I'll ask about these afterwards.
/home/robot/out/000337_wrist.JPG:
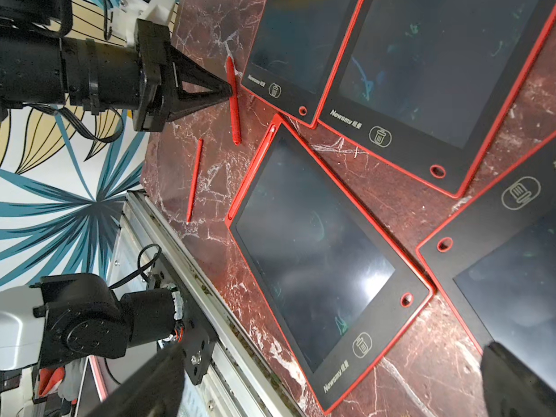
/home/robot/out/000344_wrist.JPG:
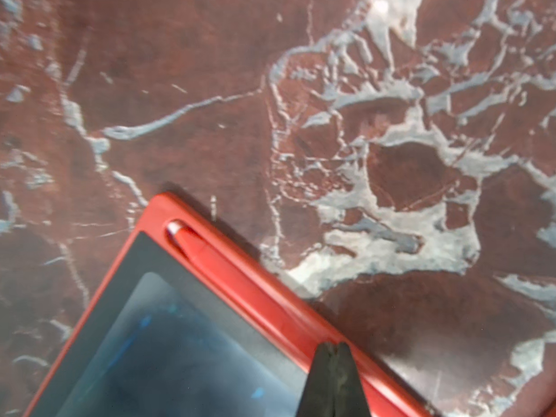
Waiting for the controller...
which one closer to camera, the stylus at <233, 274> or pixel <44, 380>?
the stylus at <233, 274>

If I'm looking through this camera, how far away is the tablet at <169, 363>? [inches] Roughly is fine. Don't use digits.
five inches

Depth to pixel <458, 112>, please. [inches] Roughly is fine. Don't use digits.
three inches

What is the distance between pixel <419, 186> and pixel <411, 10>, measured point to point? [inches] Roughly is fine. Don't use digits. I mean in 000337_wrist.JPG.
five inches

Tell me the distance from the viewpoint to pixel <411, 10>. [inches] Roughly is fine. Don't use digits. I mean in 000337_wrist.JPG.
eight inches

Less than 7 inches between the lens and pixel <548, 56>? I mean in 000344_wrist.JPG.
yes

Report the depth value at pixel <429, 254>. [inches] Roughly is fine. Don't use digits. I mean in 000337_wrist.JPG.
seven inches

